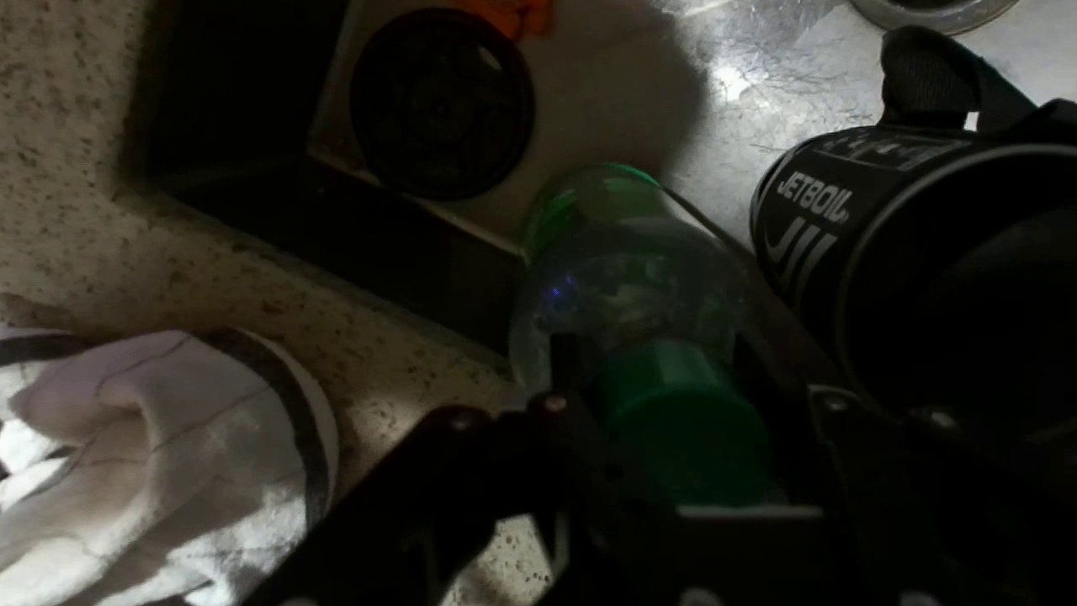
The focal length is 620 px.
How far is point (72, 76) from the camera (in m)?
0.226
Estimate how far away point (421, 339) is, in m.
0.244
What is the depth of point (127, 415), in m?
0.210
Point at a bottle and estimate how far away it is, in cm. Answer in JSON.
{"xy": [633, 284], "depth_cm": 17.8}
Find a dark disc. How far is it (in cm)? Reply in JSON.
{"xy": [443, 95], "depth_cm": 35.7}
